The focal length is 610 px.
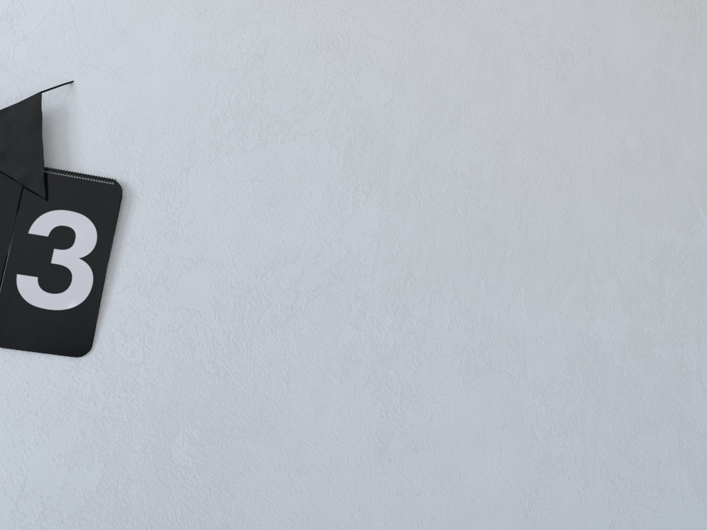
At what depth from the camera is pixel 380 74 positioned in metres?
1.19

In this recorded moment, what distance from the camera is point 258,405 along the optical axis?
3.43 feet

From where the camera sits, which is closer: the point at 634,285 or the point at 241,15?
the point at 241,15

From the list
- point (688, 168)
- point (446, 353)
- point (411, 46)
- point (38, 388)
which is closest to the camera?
point (38, 388)

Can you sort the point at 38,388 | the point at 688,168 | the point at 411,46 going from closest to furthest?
the point at 38,388 < the point at 411,46 < the point at 688,168

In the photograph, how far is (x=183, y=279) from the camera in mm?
1051

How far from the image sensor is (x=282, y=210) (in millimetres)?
1107

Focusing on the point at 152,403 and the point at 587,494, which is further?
the point at 587,494

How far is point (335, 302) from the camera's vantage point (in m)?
1.10

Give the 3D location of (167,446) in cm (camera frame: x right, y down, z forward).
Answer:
(-30, 29, 100)

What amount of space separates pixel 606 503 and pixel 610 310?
37cm

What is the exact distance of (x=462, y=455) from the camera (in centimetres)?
111

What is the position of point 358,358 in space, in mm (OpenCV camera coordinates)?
(9, 158, 1094)

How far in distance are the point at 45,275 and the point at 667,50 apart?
1343mm

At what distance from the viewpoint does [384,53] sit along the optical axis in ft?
3.94

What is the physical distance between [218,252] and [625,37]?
0.99m

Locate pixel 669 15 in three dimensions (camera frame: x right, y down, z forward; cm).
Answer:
(71, -57, 137)

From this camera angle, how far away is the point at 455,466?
1101mm

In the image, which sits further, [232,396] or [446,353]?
[446,353]

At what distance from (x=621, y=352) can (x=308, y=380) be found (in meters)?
0.62

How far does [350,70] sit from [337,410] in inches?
25.3

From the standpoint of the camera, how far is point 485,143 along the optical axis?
1.22 meters

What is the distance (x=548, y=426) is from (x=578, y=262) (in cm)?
33
